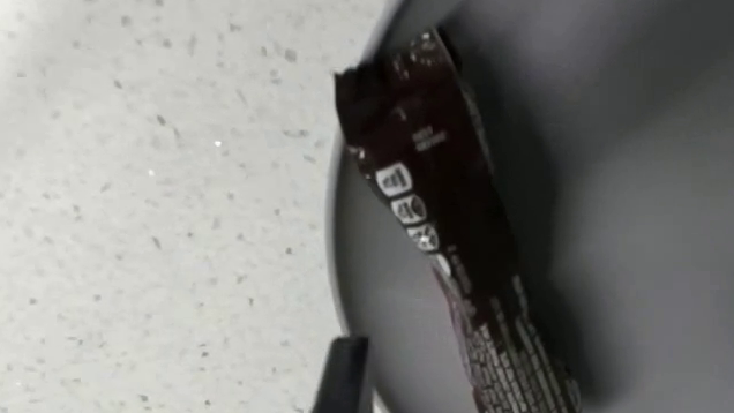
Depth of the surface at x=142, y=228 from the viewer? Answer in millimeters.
Depth: 256 mm.
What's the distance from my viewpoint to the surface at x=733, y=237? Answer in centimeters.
23.5 cm from the camera.
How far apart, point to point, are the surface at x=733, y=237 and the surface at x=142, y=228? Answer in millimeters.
Looks like 173 mm.
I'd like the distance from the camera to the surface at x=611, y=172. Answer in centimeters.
Depth: 22.9 cm.
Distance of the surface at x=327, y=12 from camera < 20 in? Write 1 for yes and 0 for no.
1
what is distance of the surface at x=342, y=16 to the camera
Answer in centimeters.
21.8 cm, roughly.
